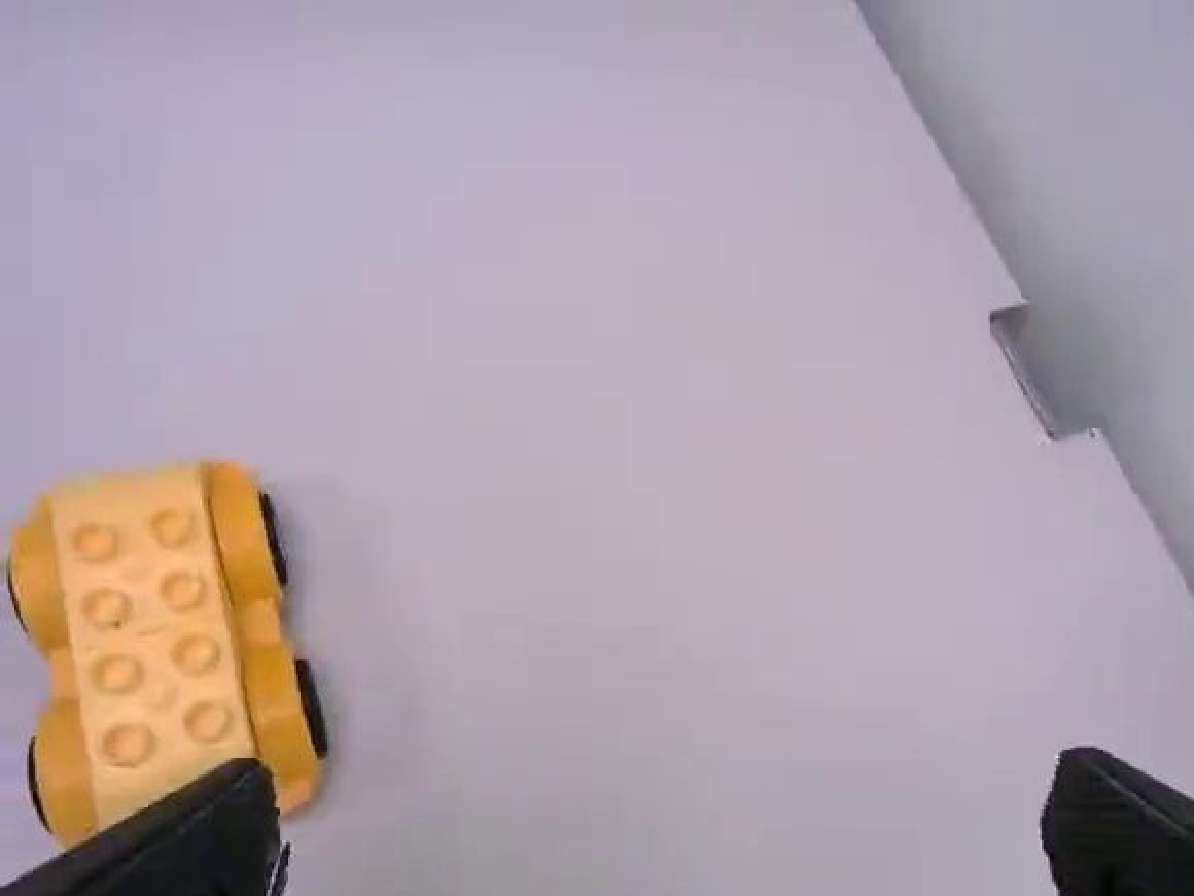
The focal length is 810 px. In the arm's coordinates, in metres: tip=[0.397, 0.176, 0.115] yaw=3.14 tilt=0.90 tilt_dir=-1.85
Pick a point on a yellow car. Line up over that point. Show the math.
Yellow car: at (149, 575)
Going straight down, the gripper lands at: (497, 827)
Gap right in the image: about -0.092 m
Gap up in the image: about 0.055 m
Image right, in the arm's axes = (cos(yaw), sin(yaw)) = (cos(3.14), sin(3.14)) = (-1.000, 0.002)
Image up, in the arm's axes = (-sin(yaw), cos(yaw)) = (-0.002, -1.000)
Move = gap right * image right + gap up * image up = -0.092 * (-1.000, 0.002) + 0.055 * (-0.002, -1.000) = (0.092, -0.055) m
Goal = tip + move = (0.397, 0.176) + (0.092, -0.055) = (0.489, 0.121) m
Distance to move = sqrt(0.092^2 + (-0.055)^2) = 0.107 m
Lined up before the move (within 0.02 m)? 0.107 >= 0.02, so no
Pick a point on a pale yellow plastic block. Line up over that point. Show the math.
Pale yellow plastic block: at (153, 647)
Going straight down, the gripper lands at: (497, 827)
Gap right in the image: about -0.088 m
Gap up in the image: about 0.038 m
Image right, in the arm's axes = (cos(yaw), sin(yaw)) = (cos(3.14), sin(3.14)) = (-1.000, 0.002)
Image up, in the arm's axes = (-sin(yaw), cos(yaw)) = (-0.002, -1.000)
Move = gap right * image right + gap up * image up = -0.088 * (-1.000, 0.002) + 0.038 * (-0.002, -1.000) = (0.088, -0.038) m
Goal = tip + move = (0.397, 0.176) + (0.088, -0.038) = (0.485, 0.138) m
Distance to move = sqrt(0.088^2 + (-0.038)^2) = 0.096 m
Lined up before the move (within 0.02 m)? 0.096 >= 0.02, so no
